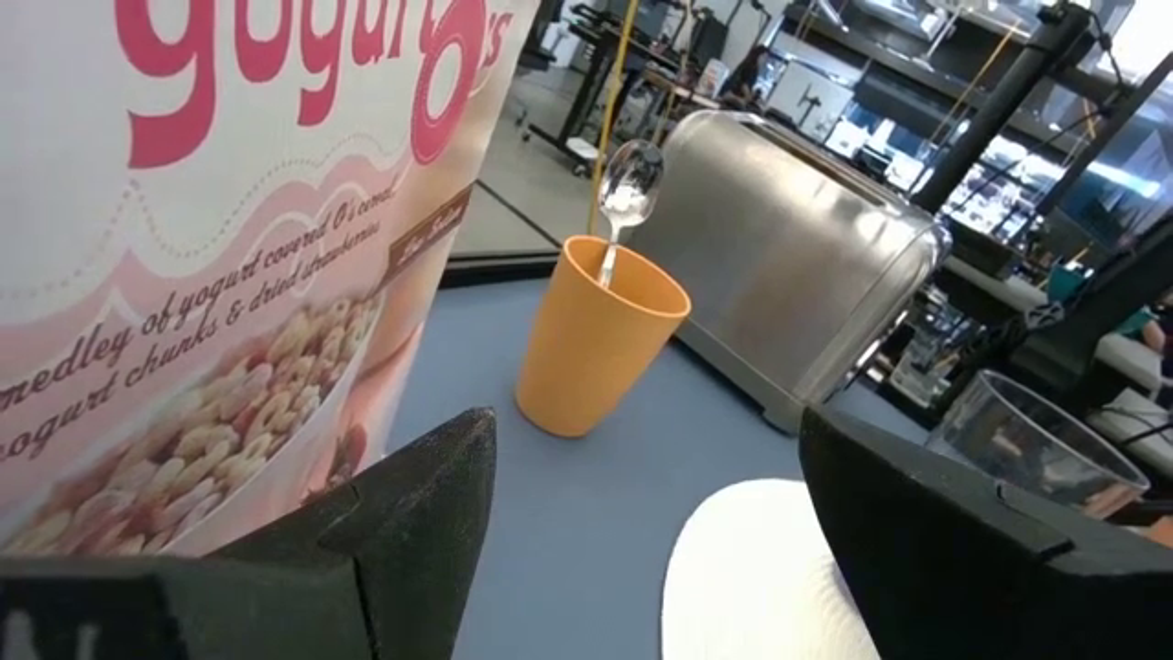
In this gripper camera view, is the orange cup narrow enough to fit between fingers that open to 40 mm? (yes/no) No.
Which 3D move takes the metal spoon at column 629, row 189 to the orange cup at column 600, row 332, stated as camera left/right, up/down and forward/back distances? [millimetres] Count right and down and forward as positive. (-18, 86, -35)
